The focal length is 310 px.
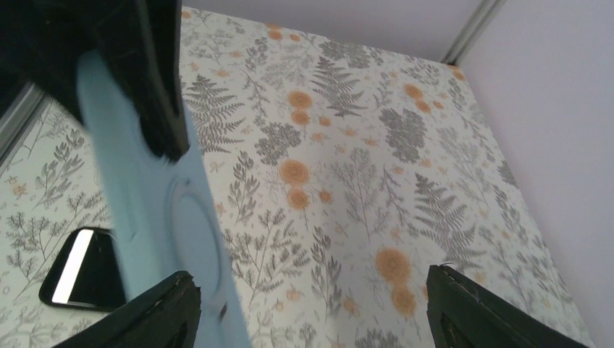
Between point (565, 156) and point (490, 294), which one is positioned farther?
point (565, 156)

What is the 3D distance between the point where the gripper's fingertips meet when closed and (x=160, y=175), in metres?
0.065

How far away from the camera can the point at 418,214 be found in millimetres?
433

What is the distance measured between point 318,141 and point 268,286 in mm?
225

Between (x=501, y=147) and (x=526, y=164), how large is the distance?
0.206 ft

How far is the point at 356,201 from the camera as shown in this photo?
42.1cm

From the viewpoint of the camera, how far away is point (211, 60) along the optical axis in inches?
19.94

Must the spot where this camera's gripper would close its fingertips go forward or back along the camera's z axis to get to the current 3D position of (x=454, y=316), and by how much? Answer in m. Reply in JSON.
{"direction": "back", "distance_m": 0.018}

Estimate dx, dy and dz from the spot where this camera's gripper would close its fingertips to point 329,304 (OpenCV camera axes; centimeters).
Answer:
(2.0, 10.3, 23.9)

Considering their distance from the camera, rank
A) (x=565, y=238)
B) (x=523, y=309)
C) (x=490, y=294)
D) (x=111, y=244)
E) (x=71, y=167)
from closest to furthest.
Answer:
(x=490, y=294) → (x=111, y=244) → (x=71, y=167) → (x=523, y=309) → (x=565, y=238)

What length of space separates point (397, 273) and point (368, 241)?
50 mm

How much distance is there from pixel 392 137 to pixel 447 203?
135 millimetres

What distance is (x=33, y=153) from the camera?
34.8 cm

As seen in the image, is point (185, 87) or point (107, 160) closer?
point (107, 160)

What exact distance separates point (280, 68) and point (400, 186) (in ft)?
0.934

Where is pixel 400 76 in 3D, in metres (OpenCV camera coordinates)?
(0.184, -0.200, 0.618)

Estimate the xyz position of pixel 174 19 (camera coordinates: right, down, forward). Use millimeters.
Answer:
(-53, -62, 122)

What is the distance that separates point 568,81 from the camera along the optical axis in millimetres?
469

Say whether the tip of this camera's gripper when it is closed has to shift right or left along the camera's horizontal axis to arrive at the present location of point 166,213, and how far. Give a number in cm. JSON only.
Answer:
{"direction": "left", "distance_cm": 5.0}

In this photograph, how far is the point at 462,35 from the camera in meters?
0.688

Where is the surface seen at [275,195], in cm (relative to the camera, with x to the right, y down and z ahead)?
(-4.2, 2.4, 39.5)

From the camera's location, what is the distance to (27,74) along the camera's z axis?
8.9cm

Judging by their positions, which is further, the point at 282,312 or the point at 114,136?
the point at 282,312

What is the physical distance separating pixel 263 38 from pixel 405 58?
0.305 meters

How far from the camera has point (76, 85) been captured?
9.6 cm

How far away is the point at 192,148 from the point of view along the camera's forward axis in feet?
0.485

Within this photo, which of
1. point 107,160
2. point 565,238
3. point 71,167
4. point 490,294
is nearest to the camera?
point 490,294
